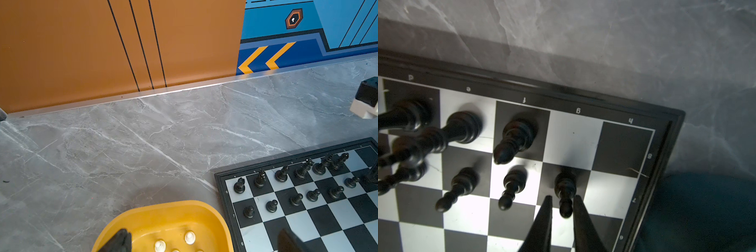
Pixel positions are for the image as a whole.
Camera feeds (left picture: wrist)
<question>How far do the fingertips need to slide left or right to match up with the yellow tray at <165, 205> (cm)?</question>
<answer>Left: 4.9 cm.</answer>
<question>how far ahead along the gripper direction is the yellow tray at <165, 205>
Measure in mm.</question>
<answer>113 mm.</answer>
